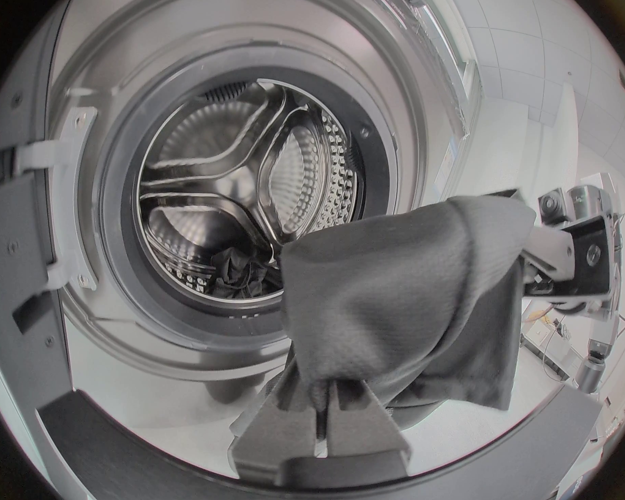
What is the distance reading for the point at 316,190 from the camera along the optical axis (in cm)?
49.9

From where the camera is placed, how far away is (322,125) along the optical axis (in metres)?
0.379

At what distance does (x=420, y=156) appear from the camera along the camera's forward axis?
20.9 cm

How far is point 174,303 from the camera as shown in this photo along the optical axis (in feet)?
0.533

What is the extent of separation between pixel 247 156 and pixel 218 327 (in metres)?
0.329

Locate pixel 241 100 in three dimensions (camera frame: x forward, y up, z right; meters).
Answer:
(0.295, 0.322, -0.156)

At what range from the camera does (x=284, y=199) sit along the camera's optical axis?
0.467 meters

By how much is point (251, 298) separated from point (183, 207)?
256mm

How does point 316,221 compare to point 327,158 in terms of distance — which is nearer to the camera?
point 327,158

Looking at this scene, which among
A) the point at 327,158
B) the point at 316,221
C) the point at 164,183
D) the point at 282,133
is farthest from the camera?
the point at 316,221

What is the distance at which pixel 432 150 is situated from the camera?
213 mm

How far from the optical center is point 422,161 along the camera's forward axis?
0.705 feet

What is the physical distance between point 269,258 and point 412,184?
0.421 meters

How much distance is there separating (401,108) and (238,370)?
405 mm

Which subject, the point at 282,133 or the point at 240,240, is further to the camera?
the point at 240,240

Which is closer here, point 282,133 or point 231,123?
point 231,123

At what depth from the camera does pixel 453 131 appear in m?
0.220

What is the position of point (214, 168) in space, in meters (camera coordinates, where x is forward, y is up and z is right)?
(0.318, 0.168, -0.202)

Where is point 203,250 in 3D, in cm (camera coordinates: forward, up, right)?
(41.1, 0.0, -28.0)

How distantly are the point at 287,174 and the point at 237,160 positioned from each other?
13.8 centimetres

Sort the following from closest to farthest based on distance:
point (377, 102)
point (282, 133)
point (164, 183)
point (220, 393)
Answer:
point (377, 102)
point (220, 393)
point (164, 183)
point (282, 133)

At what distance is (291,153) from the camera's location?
0.413 metres

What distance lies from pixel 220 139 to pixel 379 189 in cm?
32.6
